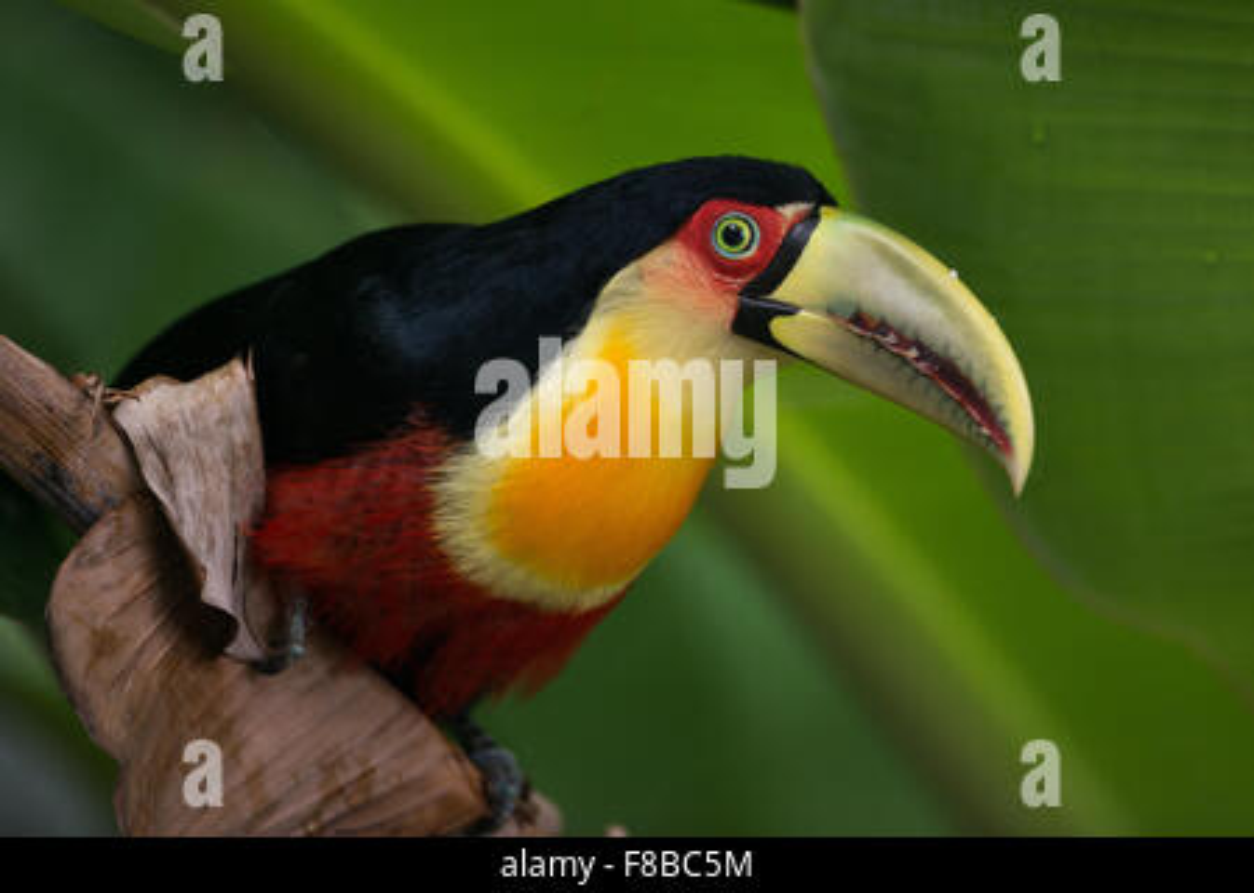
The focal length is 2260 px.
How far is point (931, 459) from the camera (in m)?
0.762
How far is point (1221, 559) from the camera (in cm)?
67.5
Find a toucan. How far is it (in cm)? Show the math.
Position in the image: (610, 299)
Edge pixels: (258, 526), (945, 266)
Size in pixels = sqrt((945 - 258)^2 + (526 - 266)^2) = 735 px
Physical size: about 21.0 cm
Depth = focal length * physical size / size in pixels = 2260 * 21.0 / 735 = 64.6 cm
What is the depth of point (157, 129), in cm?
78.9
